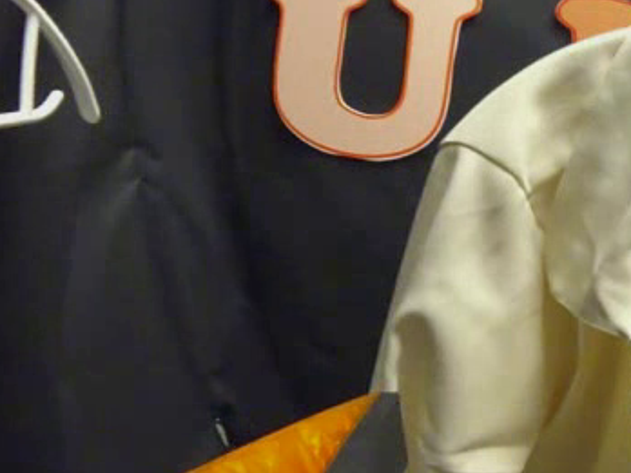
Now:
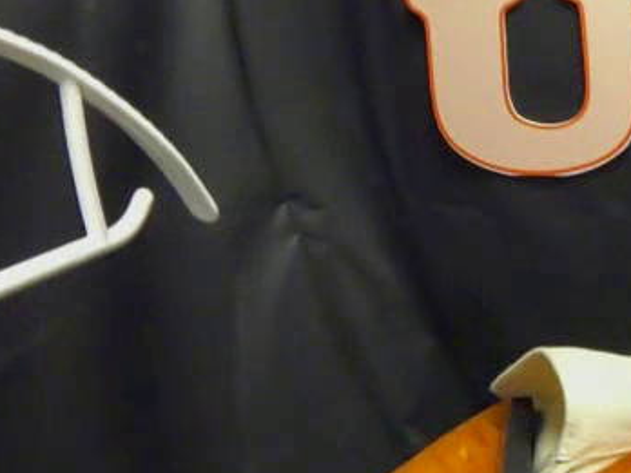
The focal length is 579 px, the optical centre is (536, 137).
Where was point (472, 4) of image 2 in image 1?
[323, 2]
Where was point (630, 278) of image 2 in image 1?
hidden
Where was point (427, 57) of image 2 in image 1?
[276, 41]
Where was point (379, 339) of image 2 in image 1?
[193, 289]
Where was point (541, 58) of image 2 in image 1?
[370, 57]
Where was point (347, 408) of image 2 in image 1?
[157, 348]
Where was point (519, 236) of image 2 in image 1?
[324, 208]
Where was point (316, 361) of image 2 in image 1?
[135, 299]
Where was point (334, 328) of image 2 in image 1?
[155, 272]
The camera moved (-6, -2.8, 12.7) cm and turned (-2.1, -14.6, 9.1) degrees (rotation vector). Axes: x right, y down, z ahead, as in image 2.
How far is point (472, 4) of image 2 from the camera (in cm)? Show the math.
Match in image 1: (323, 2)
Lens distortion: too large to triangulate
Estimated depth ≈ 73.8 cm
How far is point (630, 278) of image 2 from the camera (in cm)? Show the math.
Match in image 1: hidden, so can't triangulate
Estimated depth ≈ 75.0 cm
